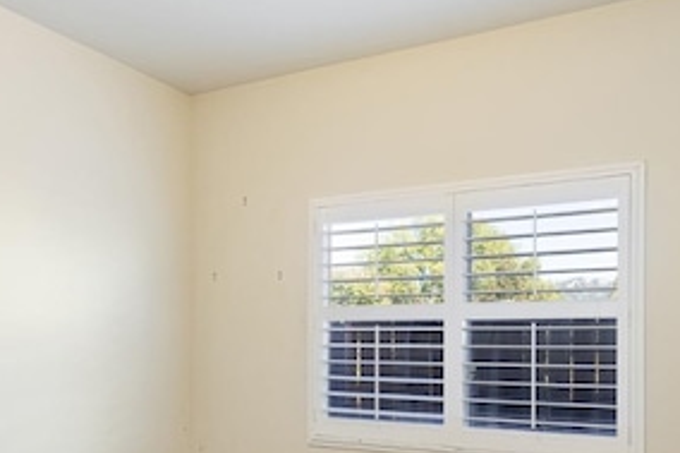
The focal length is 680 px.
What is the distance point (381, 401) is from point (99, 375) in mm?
1424

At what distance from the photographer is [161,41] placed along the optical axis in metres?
3.43

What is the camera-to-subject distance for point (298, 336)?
358cm

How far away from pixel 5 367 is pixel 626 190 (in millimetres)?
2738

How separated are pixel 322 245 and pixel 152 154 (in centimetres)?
107

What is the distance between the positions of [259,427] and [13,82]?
2.04m

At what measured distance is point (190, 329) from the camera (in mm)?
3899

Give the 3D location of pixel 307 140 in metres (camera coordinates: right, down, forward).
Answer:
(-0.18, -0.43, 3.72)

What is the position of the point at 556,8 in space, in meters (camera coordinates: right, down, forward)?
(0.91, -0.89, 3.10)

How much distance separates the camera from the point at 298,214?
3682 mm

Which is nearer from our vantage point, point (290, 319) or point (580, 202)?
point (580, 202)

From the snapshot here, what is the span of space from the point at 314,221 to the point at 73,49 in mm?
1423

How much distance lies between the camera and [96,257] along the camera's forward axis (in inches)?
134

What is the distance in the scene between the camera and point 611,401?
280cm

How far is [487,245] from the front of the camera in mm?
3187

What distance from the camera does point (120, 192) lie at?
358cm

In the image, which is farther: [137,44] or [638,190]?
[137,44]

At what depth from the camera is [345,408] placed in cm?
343

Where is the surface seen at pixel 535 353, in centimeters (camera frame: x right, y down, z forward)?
(86, 57, 298)

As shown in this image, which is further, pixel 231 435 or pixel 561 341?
pixel 231 435

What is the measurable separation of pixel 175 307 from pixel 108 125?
1.03 m
